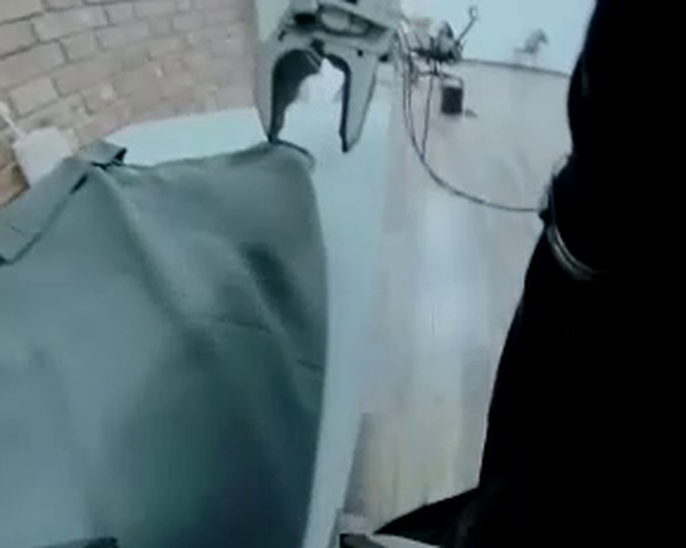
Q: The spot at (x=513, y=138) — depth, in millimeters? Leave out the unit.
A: 3144
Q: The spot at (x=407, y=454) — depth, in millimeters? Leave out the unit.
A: 948
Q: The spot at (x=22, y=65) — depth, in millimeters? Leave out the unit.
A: 471
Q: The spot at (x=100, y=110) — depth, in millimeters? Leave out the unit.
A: 687
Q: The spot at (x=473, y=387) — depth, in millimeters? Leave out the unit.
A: 1158
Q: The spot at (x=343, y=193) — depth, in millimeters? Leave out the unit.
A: 402
